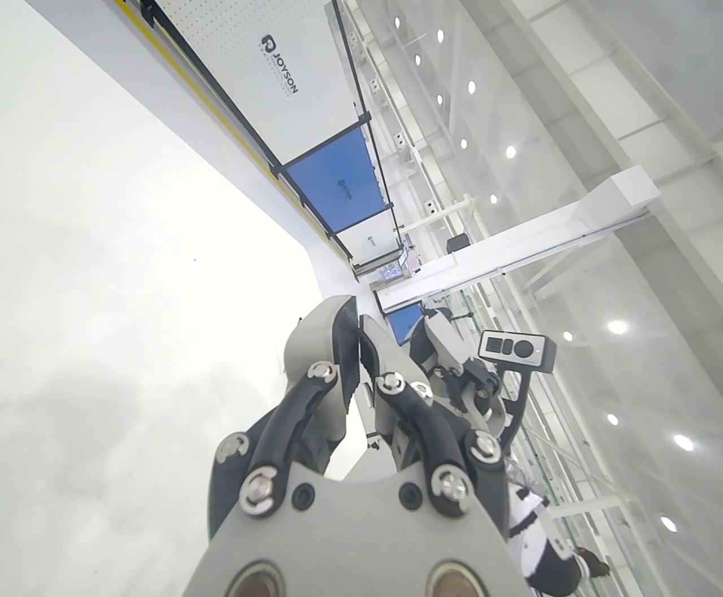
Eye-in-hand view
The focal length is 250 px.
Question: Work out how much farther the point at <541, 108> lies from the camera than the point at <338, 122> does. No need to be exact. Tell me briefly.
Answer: Close to 1.6 m.

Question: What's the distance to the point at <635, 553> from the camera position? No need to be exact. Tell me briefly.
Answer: 3.5 m or so.

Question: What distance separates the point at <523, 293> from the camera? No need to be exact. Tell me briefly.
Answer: Roughly 4.3 m.

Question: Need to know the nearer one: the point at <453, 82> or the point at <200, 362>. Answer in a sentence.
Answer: The closer one is the point at <200, 362>.

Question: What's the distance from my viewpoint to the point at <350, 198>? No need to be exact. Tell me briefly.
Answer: Estimated at 2.3 m.

